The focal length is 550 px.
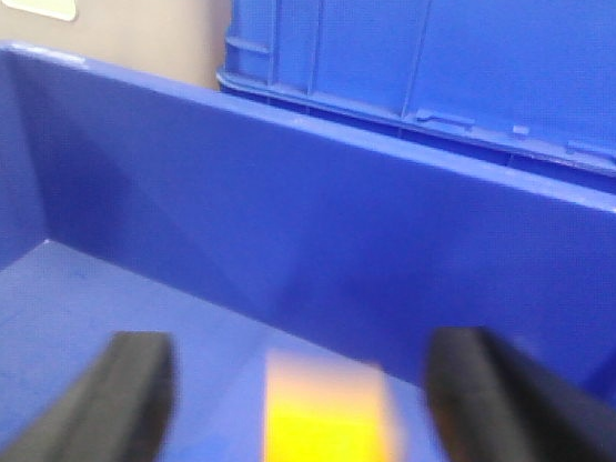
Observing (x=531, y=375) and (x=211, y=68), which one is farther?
(x=211, y=68)

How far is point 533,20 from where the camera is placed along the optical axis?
0.990 ft

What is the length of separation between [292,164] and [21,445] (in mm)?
271

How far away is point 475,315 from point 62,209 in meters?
0.329

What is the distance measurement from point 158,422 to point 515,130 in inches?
11.75

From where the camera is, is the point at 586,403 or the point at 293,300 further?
the point at 293,300

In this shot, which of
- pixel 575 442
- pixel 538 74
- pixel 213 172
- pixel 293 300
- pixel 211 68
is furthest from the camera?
pixel 211 68

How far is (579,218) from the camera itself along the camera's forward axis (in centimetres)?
28.2

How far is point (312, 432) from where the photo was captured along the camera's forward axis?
153 mm

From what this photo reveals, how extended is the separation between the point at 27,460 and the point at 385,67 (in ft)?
1.035

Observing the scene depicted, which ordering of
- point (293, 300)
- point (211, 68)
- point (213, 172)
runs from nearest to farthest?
point (213, 172)
point (293, 300)
point (211, 68)

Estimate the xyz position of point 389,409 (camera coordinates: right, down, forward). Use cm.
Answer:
(5.5, 12.2, 37.9)

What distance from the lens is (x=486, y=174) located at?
29.3cm

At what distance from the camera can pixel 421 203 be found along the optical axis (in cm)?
31.3

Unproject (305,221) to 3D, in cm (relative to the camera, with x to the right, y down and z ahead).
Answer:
(-0.1, -0.6, 35.1)

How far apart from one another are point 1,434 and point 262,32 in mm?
304

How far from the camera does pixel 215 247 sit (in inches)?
15.58

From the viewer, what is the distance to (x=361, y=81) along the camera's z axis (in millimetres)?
356

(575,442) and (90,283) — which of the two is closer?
(575,442)

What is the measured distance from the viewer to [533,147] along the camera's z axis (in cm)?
33.6

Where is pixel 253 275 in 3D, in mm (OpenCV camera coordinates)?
(-39, 32, 394)

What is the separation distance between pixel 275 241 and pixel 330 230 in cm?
4.3

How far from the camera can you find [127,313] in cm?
42.3
